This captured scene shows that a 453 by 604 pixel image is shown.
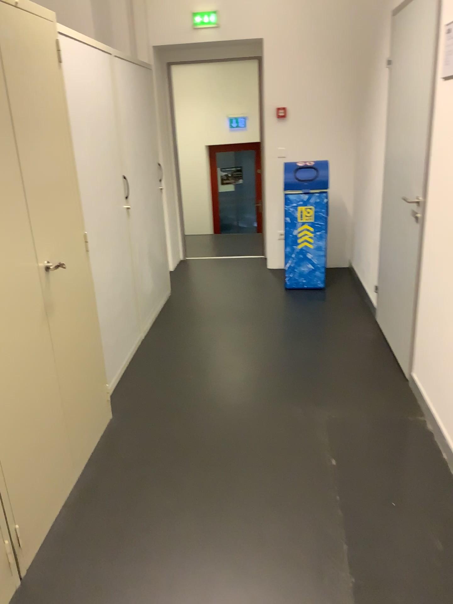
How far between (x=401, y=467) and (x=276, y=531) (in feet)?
2.19

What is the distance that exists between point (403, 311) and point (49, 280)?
2.02m

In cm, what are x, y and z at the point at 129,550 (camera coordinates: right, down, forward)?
(-35, 92, 181)

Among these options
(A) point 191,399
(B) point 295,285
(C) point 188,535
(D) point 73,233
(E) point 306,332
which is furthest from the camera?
(B) point 295,285

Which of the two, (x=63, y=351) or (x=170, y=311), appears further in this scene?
(x=170, y=311)

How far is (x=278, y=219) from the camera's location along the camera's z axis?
15.8ft

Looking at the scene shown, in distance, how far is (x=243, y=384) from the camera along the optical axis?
2912 mm

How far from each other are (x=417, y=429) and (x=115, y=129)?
91.3 inches

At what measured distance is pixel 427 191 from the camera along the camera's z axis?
249cm

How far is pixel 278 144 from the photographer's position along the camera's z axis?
473 cm

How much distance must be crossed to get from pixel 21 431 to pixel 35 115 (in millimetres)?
1105

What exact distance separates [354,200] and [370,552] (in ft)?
11.9

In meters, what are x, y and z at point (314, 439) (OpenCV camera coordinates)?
(0.42, 0.69, 2.39)

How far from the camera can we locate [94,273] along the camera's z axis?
2.45m

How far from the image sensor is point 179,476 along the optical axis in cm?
217

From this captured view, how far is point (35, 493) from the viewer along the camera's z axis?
1.77m

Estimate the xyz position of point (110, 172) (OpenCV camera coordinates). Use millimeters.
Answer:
(-655, -703, 2854)

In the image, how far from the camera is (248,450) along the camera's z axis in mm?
2326

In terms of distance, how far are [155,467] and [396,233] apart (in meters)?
2.10

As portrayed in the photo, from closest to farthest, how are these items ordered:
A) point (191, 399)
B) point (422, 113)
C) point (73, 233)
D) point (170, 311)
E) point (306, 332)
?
point (73, 233) → point (422, 113) → point (191, 399) → point (306, 332) → point (170, 311)

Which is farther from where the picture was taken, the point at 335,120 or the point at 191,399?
the point at 335,120

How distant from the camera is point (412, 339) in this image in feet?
9.10

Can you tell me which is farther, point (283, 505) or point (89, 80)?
point (89, 80)
